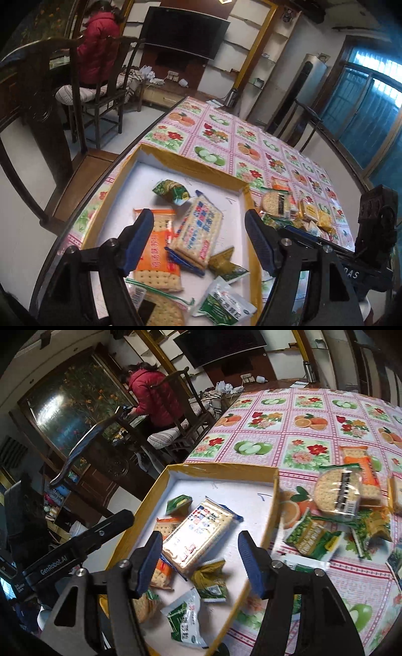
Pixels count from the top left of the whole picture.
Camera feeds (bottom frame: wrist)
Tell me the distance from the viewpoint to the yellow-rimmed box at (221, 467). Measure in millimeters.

247mm

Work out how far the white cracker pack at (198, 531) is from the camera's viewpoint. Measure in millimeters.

199mm

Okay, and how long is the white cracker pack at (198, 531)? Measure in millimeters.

103mm

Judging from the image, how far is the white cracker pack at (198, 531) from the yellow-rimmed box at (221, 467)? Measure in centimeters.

11.1cm

